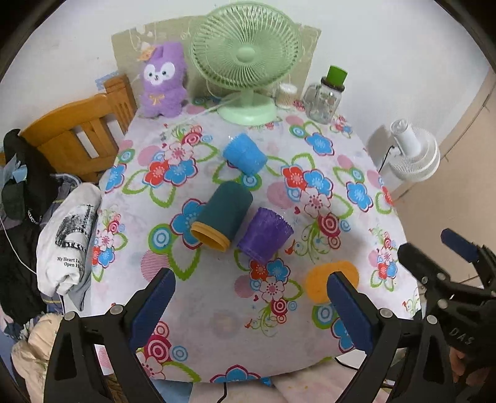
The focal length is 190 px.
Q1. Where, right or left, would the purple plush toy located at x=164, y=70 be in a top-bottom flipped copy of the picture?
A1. left

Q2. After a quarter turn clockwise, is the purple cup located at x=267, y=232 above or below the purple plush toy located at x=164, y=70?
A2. below

